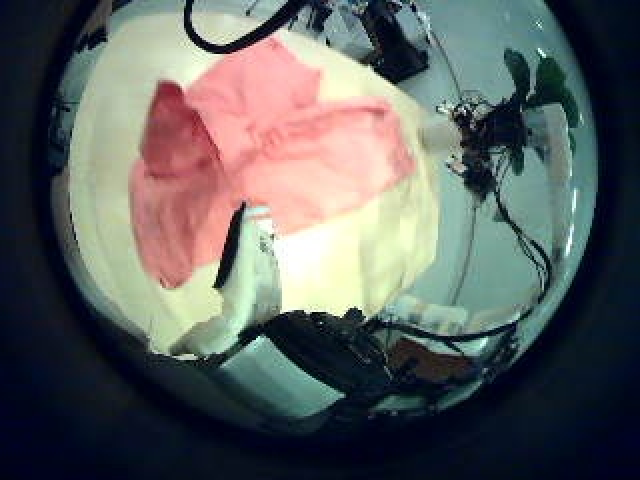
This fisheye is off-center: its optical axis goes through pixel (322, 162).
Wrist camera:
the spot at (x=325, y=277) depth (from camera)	25.2 centimeters.
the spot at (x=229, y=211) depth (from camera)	16.7 centimeters.
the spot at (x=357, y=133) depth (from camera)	32.4 centimeters.
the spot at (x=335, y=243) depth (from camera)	27.5 centimeters.
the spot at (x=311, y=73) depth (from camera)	28.8 centimeters.
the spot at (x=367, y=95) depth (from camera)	38.0 centimeters.
